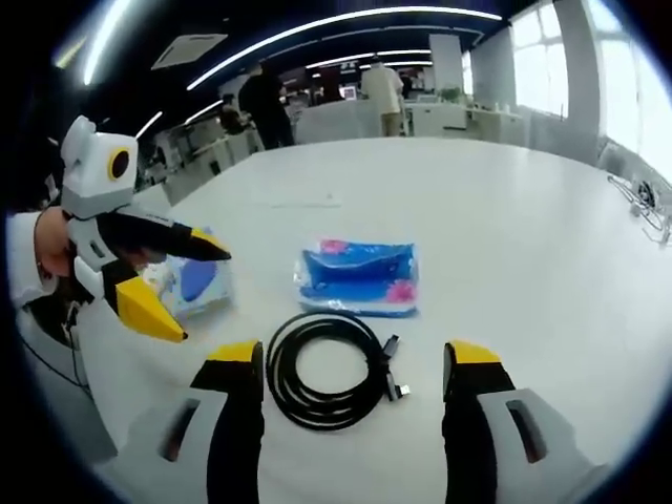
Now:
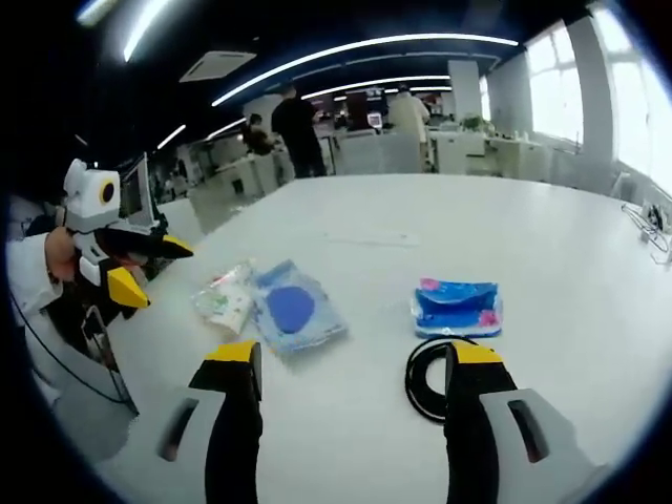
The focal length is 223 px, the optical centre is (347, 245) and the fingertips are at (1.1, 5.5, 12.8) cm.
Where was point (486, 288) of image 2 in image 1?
[398, 250]
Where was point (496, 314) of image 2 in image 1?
[412, 287]
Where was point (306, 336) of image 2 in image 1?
[197, 303]
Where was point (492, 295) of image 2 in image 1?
[406, 260]
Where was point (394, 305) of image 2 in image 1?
[289, 271]
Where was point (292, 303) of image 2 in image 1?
[198, 272]
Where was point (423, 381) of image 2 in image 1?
[289, 366]
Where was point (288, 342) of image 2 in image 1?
[182, 309]
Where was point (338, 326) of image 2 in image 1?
[225, 293]
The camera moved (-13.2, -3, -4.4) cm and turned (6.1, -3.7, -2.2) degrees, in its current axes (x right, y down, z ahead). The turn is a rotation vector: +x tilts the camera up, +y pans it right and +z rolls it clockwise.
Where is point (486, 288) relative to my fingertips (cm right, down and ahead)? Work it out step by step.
Same point in image 1: (398, 250)
Lens distortion: too large to triangulate
Estimated depth ≈ 26.8 cm
Right of the camera ≈ 19.9 cm
Down from the camera ≈ 6.1 cm
Offset = (right, down, depth) − fingertips = (19.9, 6.1, 26.8) − (1.1, 5.5, 12.8) = (18.8, 0.6, 14.0) cm
Between the fingers? no
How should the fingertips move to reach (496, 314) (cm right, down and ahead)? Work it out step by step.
Same point in image 1: (412, 287)
Lens distortion: too large to triangulate
Estimated depth ≈ 25.8 cm
Right of the camera ≈ 21.5 cm
Down from the camera ≈ 10.0 cm
Offset = (right, down, depth) − fingertips = (21.5, 10.0, 25.8) − (1.1, 5.5, 12.8) = (20.4, 4.5, 13.0) cm
Between the fingers? no
